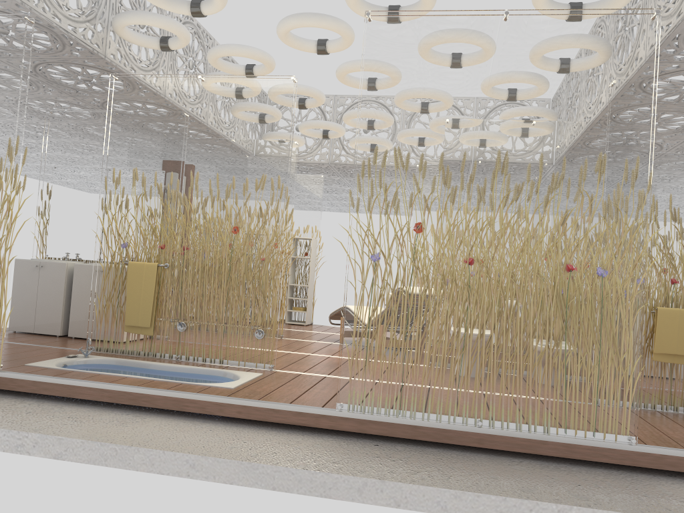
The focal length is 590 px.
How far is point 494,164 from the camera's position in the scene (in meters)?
3.68

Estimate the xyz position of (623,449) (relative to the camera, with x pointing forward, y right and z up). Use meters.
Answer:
(3.49, 1.66, -1.14)

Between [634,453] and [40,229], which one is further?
[40,229]

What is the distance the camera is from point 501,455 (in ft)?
12.0

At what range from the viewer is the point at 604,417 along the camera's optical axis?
3500 mm

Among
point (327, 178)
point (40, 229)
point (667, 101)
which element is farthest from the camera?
point (327, 178)

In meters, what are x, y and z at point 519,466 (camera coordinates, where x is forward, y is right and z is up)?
(3.46, 1.03, -1.23)

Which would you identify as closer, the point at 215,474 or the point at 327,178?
the point at 215,474

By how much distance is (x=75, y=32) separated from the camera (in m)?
5.28

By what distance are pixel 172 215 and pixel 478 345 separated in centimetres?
309

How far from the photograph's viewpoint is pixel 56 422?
3.66 meters

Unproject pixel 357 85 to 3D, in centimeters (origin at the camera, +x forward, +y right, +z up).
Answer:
(665, 18, 192)

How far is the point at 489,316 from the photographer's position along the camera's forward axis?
364 centimetres

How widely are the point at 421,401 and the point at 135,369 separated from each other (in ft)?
8.52

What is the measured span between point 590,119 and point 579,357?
1.43 m

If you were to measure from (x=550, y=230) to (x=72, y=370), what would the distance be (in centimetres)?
358

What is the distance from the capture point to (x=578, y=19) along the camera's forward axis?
11.9ft

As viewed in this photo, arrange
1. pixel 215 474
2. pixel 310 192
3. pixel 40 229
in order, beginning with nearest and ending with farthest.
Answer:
pixel 215 474 → pixel 40 229 → pixel 310 192

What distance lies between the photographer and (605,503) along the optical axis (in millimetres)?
2950

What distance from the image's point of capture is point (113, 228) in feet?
18.0

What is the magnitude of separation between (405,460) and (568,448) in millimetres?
1000

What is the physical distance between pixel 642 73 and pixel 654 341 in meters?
2.08

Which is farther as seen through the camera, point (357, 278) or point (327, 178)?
point (327, 178)
